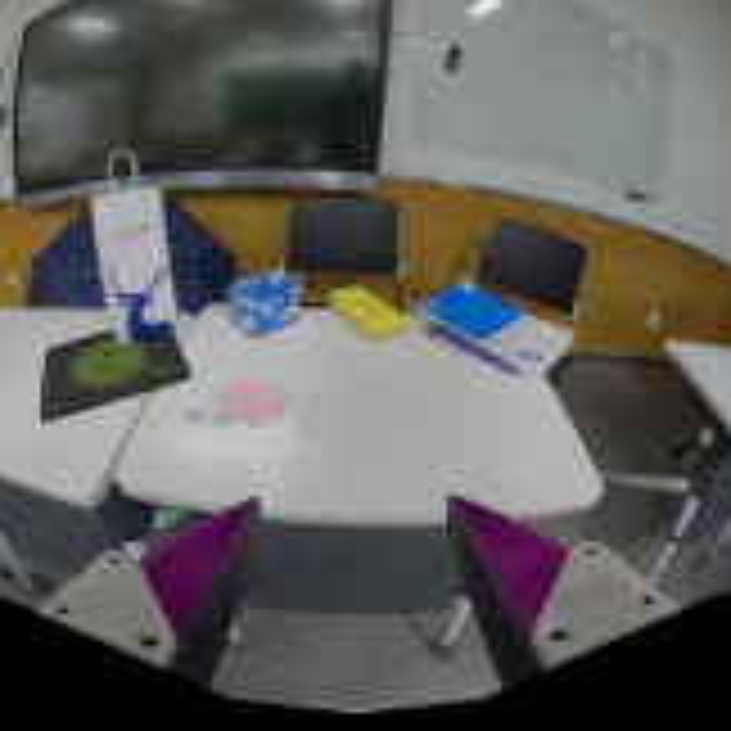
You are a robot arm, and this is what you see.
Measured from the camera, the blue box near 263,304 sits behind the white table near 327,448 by seven inches.
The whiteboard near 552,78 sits fifty inches from the camera.
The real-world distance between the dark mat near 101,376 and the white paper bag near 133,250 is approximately nine inches.
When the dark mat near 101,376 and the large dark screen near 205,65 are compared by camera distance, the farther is the large dark screen.
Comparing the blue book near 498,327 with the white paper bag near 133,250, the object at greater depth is the blue book.
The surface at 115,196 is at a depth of twenty-one inches.
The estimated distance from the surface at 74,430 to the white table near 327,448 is sixteen inches.
